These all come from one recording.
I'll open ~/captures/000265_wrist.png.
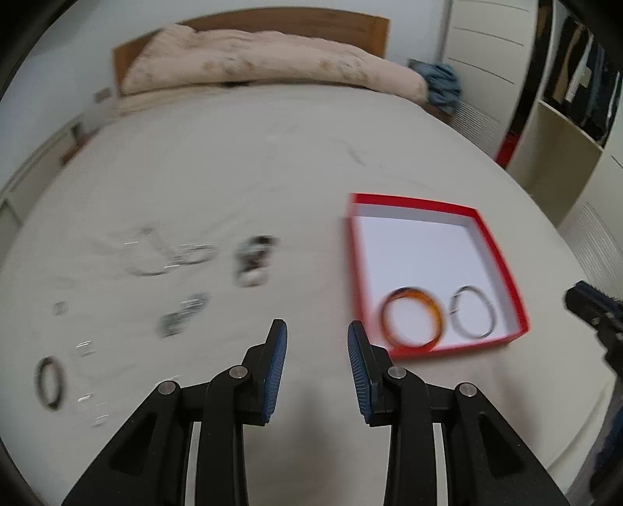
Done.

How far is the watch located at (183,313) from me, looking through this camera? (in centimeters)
21.9 centimetres
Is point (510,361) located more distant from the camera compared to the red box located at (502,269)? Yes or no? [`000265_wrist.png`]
No
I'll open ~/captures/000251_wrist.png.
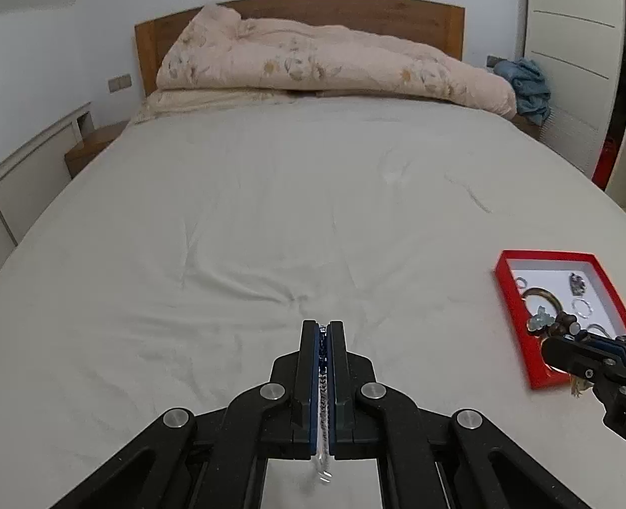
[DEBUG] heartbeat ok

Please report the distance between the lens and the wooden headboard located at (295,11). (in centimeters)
119.7 centimetres
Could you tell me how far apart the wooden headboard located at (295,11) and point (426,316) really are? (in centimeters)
156.1 centimetres
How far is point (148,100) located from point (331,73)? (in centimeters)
81.9 centimetres
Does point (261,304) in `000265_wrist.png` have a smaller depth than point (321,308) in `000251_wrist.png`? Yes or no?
Yes
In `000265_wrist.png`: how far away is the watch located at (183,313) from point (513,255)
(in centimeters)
49.0 centimetres
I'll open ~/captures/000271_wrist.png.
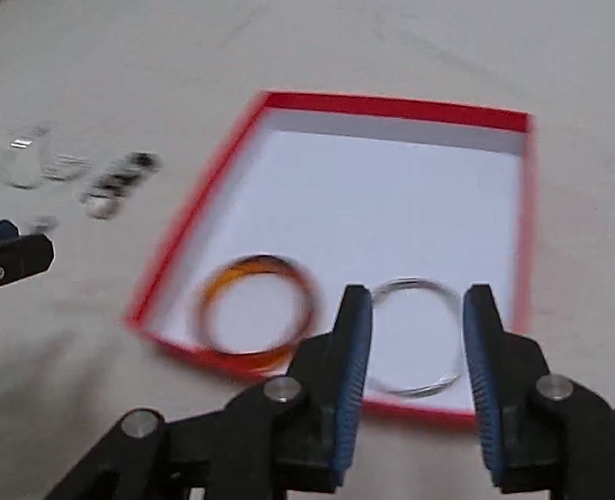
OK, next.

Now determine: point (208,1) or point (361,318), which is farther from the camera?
Point (208,1)
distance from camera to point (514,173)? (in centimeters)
29.5 centimetres
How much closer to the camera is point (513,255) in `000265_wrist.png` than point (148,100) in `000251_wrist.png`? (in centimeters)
82.0 centimetres
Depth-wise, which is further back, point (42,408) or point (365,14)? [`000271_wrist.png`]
Point (365,14)
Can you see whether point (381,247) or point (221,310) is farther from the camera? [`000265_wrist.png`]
Point (381,247)
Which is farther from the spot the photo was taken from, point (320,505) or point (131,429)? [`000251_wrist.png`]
Point (131,429)
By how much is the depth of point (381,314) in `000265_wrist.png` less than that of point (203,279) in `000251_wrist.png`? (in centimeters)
18.5 centimetres
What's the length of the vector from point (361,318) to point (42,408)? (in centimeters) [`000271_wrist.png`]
26.9 centimetres
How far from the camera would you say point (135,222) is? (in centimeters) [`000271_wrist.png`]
35.1 centimetres
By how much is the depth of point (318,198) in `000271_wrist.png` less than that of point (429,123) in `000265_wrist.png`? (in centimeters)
38.9 centimetres
